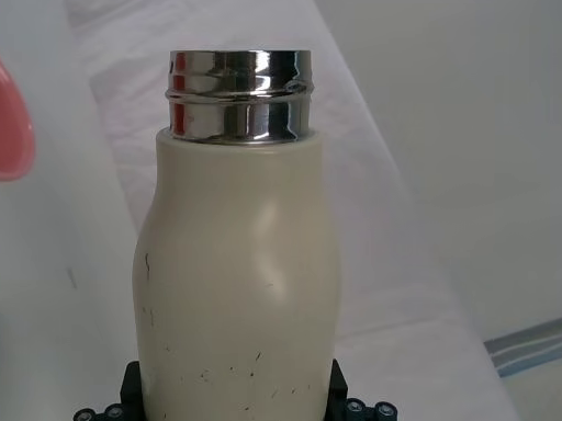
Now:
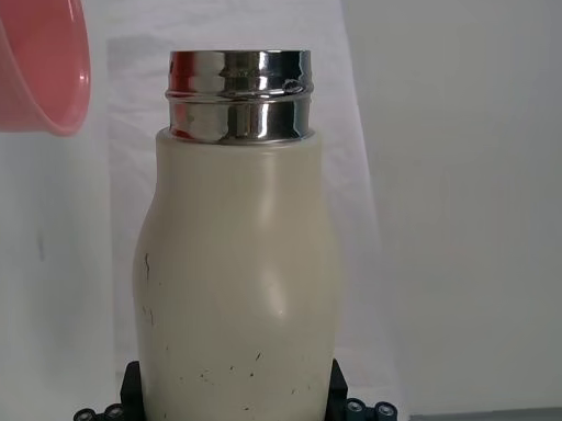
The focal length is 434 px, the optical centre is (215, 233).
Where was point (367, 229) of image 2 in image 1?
[382, 169]
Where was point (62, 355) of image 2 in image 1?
[119, 366]
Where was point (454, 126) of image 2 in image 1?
[454, 36]
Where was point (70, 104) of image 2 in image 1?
[19, 153]
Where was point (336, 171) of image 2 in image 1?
[335, 123]
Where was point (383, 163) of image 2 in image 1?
[391, 99]
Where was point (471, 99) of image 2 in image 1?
[463, 2]
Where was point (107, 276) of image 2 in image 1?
hidden
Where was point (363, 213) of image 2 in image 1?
[374, 154]
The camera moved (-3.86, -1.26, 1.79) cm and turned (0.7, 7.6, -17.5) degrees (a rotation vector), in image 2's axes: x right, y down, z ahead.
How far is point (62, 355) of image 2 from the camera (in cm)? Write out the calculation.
Match in image 1: (119, 366)
Lens distortion: small
Without the rotation = (119, 366) rotated by (-0.7, -7.6, 17.5) degrees = (18, 332)
Parallax in x = 18 - 62 = -44 px
Pixels from centre = 18 - 215 = -197 px
Depth = (focal length · move right - pixels from centre · move ahead) / parallax = (434 · (-3.86) - (-197) · 1.79) / (-44) = (-1675.24 - (-352.63)) / (-44) = -1322.61 / (-44) = 30.1 cm
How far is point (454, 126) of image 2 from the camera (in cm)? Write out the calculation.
Match in image 1: (454, 36)
Lens distortion: small
Without the rotation = (454, 36) rotated by (-0.7, -7.6, 17.5) degrees = (426, 122)
Parallax in x = 426 - 454 = -28 px
Pixels from centre = 426 - 215 = 211 px
Depth = (focal length · move right - pixels from centre · move ahead) / parallax = (434 · (-3.86) - 211 · 1.79) / (-28) = (-1675.24 - 377.69) / (-28) = -2052.93 / (-28) = 73.3 cm
